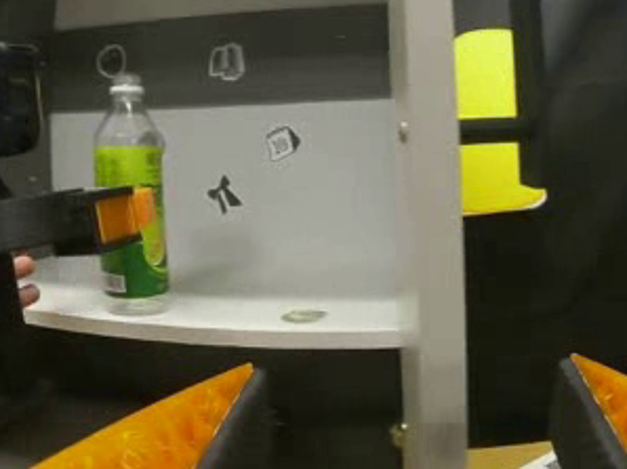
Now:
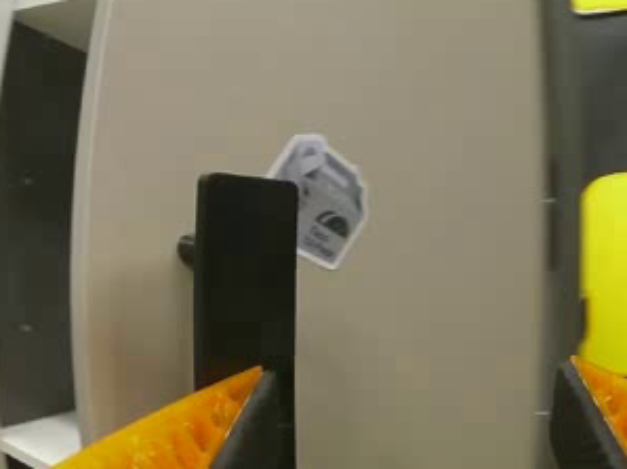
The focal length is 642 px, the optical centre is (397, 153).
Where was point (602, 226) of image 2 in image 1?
[463, 79]
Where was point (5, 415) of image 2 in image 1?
out of view
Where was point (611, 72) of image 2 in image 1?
out of view
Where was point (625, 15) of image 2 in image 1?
out of view
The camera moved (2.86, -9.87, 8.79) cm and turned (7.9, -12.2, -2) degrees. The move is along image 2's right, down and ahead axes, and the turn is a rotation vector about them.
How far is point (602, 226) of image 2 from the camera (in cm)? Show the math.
Same point in image 1: (463, 79)
Lens distortion: too large to triangulate
Estimated depth ≈ 76.7 cm
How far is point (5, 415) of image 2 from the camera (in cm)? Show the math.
Same point in image 1: out of view, so can't triangulate
Estimated depth ≈ 48.9 cm
